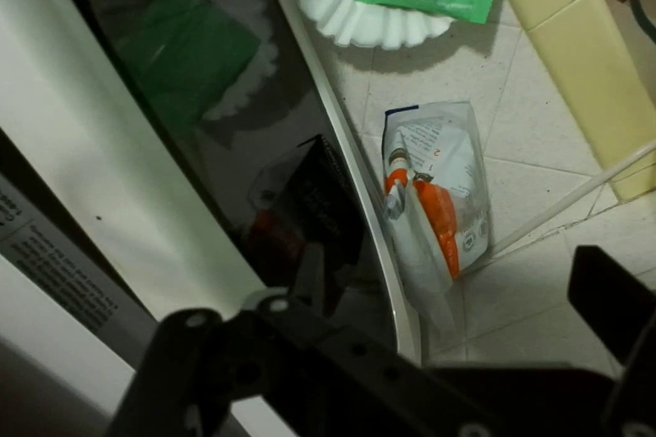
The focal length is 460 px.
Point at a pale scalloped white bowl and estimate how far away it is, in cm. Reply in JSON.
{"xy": [362, 24], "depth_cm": 33.6}
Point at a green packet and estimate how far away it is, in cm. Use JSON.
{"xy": [448, 4], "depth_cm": 31.3}
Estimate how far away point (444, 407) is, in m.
0.074
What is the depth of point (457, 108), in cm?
36.9
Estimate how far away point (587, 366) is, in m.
0.322
